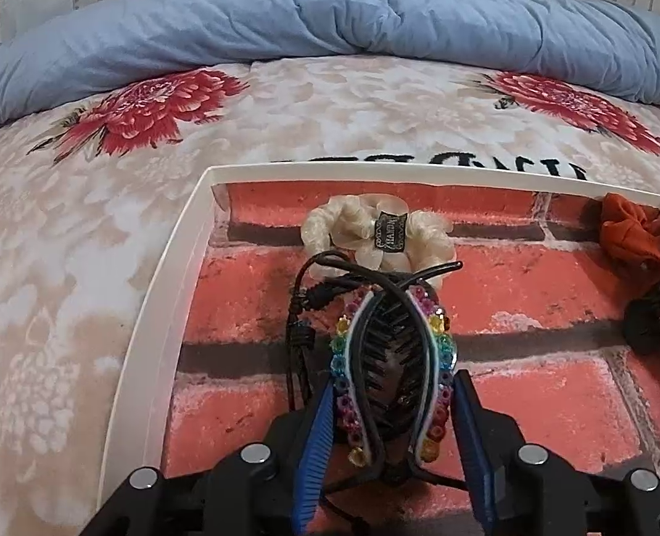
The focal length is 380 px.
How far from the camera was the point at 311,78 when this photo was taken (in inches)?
17.02

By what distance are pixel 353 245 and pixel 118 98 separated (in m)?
0.479

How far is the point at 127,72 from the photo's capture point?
1.585 ft

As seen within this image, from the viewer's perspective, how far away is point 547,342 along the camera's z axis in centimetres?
15.6

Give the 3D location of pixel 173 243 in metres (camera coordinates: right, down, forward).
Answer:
(-0.070, -0.011, 0.160)

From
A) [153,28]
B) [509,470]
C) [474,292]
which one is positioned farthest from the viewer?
[153,28]

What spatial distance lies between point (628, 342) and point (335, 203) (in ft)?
0.559

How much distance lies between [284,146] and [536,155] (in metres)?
0.217

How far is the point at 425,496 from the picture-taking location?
11.1 centimetres

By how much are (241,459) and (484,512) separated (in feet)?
0.169

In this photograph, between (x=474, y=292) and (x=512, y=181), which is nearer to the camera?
(x=474, y=292)

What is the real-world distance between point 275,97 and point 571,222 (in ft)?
1.056

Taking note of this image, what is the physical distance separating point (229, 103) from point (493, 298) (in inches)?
13.78

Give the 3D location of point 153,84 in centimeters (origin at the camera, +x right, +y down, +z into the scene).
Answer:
(-26.5, -26.4, 46.7)

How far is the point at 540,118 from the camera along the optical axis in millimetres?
358

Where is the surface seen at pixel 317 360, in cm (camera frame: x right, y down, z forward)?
(-0.5, 3.4, 14.0)

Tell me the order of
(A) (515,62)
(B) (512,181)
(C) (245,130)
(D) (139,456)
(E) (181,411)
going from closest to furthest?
(D) (139,456)
(E) (181,411)
(B) (512,181)
(C) (245,130)
(A) (515,62)

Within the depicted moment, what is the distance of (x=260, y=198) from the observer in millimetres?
217

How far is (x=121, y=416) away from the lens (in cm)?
10.4

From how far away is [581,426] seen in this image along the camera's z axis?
0.123 metres

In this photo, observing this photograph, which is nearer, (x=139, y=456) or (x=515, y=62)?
(x=139, y=456)

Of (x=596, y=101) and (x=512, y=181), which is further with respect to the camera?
(x=596, y=101)

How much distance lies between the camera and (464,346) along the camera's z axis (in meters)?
0.157
